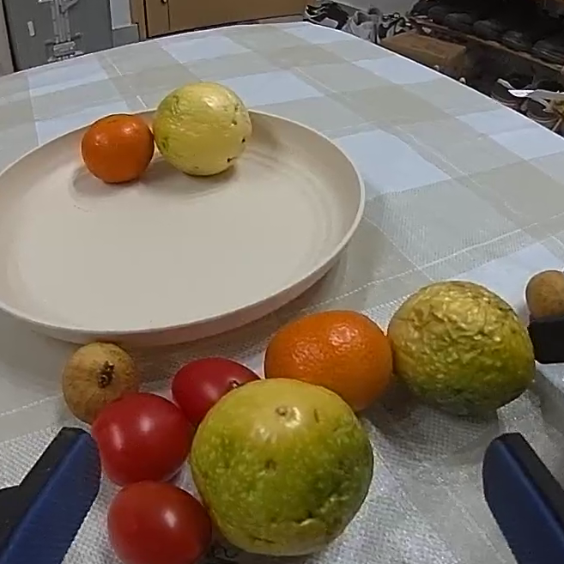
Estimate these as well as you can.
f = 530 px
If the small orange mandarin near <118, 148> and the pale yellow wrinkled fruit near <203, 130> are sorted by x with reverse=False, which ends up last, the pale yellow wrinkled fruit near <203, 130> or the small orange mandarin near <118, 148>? The pale yellow wrinkled fruit.
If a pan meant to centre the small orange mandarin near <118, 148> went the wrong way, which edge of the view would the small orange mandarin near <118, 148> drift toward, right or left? Left.
